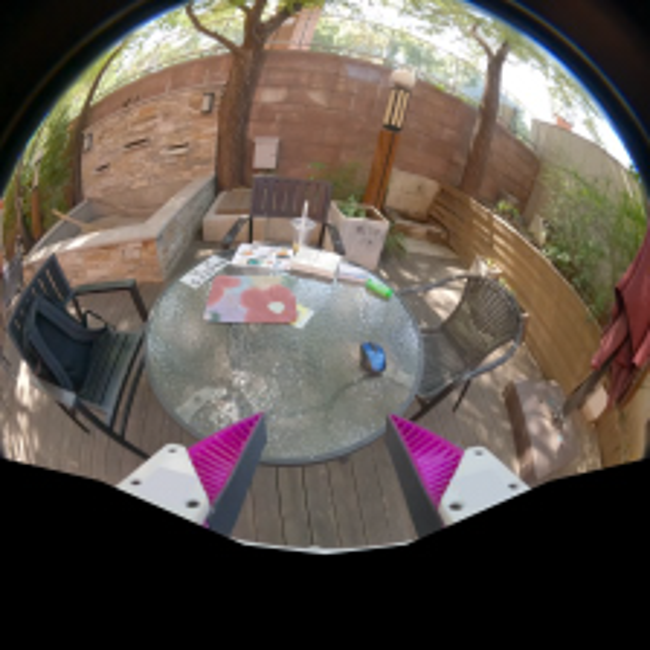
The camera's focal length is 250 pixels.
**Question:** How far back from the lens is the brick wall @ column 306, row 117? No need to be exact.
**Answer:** ~254 centimeters

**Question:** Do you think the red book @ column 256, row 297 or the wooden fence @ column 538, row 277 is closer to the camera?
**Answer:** The red book

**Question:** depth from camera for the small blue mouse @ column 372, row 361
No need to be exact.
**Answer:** ~58 centimeters

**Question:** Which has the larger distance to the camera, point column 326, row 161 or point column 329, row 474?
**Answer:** Point column 326, row 161

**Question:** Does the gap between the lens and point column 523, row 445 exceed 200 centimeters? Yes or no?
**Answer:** No

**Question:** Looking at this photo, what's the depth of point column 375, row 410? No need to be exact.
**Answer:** ~52 centimeters

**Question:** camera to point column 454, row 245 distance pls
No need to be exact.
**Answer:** ~315 centimeters

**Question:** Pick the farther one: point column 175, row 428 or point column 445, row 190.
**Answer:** Point column 445, row 190

